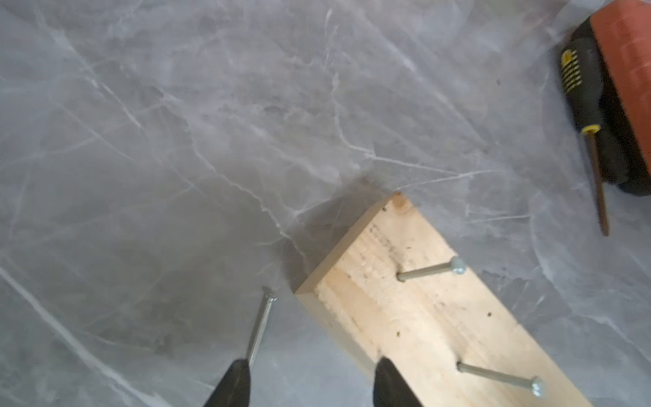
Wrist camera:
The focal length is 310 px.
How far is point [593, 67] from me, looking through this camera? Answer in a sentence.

In this image, the depth of point [593, 67] is roughly 32.2 cm.

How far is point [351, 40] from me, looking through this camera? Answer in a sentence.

In this image, the depth of point [351, 40] is roughly 26.2 cm.

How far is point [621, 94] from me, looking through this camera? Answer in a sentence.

In this image, the depth of point [621, 94] is roughly 31.7 cm.

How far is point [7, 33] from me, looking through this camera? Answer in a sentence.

In this image, the depth of point [7, 33] is roughly 17.3 cm.

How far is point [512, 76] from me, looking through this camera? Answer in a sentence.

In this image, the depth of point [512, 76] is roughly 32.0 cm.

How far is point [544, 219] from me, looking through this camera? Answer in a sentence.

In this image, the depth of point [544, 219] is roughly 27.6 cm.

